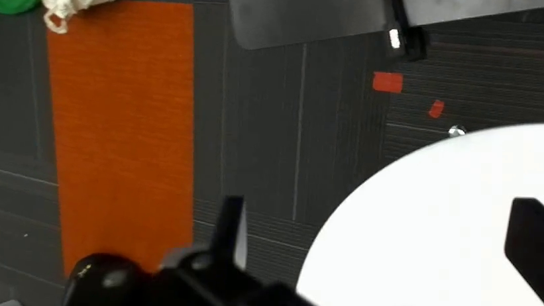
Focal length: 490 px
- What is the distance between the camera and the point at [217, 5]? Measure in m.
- 1.37 m from the camera.
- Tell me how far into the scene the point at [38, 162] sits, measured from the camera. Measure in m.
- The depth is 1.81 m.
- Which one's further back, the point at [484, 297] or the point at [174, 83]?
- The point at [174, 83] is further away.
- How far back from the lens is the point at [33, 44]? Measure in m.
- That's 1.70 m.
